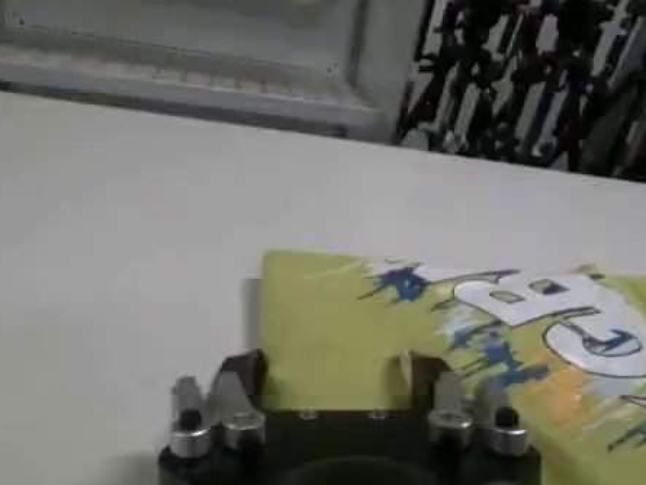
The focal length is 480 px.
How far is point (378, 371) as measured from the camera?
239mm

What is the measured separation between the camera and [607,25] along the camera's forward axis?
1495mm

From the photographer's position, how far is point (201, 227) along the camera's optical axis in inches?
13.73

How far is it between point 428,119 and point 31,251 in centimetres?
112.4

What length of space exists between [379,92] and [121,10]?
698 millimetres

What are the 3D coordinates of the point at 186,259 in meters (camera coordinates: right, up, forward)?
(-0.089, -0.011, 0.310)

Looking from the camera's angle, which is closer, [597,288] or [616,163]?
[597,288]

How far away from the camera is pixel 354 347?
25.0 centimetres

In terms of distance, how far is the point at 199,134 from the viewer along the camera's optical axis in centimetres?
51.7

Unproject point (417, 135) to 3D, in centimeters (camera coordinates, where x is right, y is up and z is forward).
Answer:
(25.8, 29.3, 133.3)

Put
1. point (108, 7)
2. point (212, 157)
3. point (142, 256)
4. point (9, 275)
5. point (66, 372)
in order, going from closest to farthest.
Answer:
point (66, 372) → point (9, 275) → point (142, 256) → point (212, 157) → point (108, 7)

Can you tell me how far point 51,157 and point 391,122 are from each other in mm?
727

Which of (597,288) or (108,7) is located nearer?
(597,288)

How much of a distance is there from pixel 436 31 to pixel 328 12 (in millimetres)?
289

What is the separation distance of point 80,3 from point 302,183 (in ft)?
3.553

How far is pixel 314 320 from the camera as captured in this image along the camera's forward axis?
0.863 ft

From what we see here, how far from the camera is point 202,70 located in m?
1.126

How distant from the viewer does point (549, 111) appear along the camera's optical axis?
4.581 feet

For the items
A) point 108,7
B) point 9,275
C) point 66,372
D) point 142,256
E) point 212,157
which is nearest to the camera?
point 66,372

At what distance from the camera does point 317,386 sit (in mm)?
224

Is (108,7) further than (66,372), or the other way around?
(108,7)

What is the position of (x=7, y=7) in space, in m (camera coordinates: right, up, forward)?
(-0.779, 0.580, 1.154)

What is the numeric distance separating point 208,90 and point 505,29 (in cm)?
65.0
